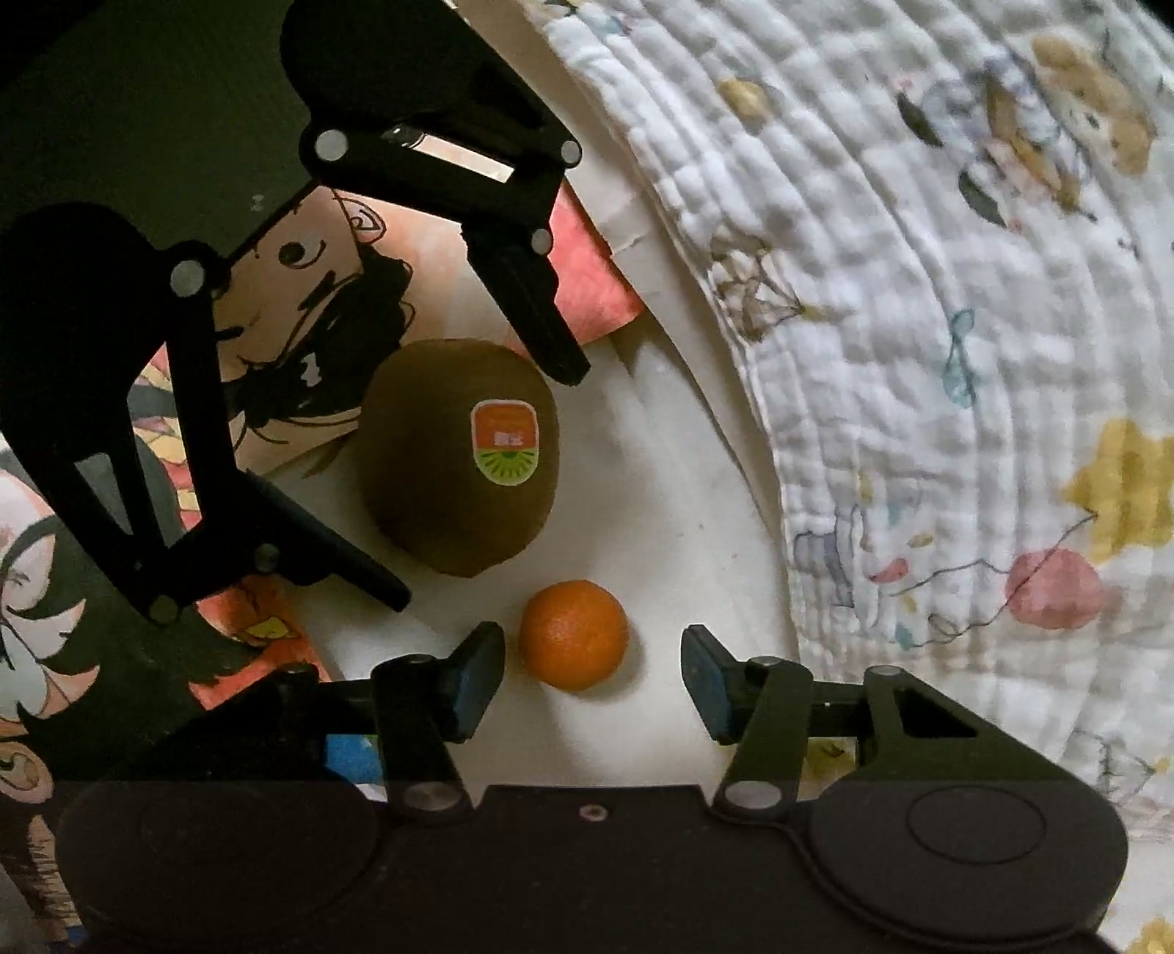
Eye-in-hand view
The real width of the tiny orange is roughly 3.3 centimeters.
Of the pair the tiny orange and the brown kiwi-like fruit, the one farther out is the tiny orange.
